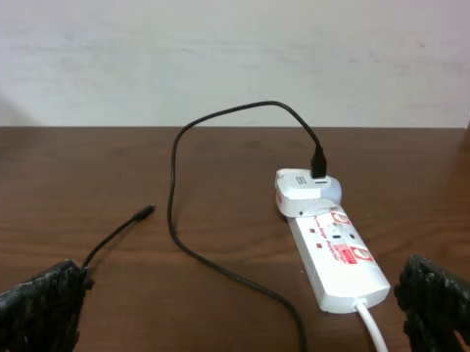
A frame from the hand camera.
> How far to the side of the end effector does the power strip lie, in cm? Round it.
right: 10 cm
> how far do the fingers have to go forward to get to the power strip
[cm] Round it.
approx. 14 cm
